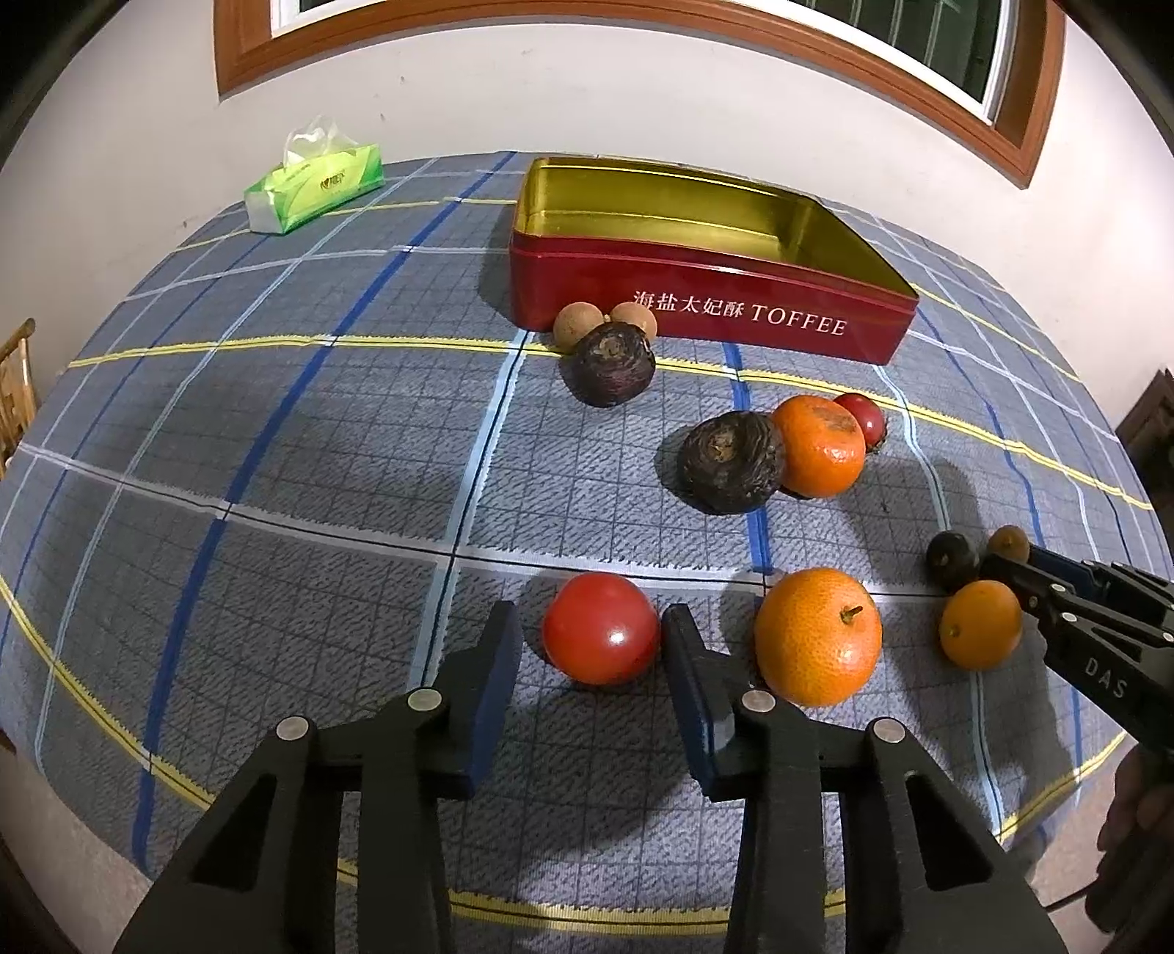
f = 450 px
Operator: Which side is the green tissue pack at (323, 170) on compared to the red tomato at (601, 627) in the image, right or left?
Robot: left
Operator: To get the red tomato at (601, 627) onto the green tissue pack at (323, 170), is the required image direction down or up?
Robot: up
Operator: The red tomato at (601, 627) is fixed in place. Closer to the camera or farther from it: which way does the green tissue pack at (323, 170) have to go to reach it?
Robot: closer
